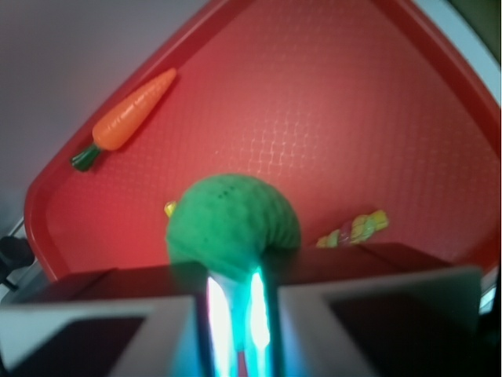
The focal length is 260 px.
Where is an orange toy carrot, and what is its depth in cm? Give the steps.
Location: (118, 126)
Edge pixels: (75, 168), (174, 69)
Size in pixels = sqrt((174 - 75)**2 + (168 - 69)**2) = 140 px
Physical size ~ 14.0 cm
Depth = focal length * physical size / size in pixels = 260 * 14.0 / 140 = 26.0 cm
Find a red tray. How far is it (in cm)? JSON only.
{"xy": [343, 102], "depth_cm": 21.1}
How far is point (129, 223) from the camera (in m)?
0.26
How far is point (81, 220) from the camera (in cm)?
27.6
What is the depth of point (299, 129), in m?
0.22
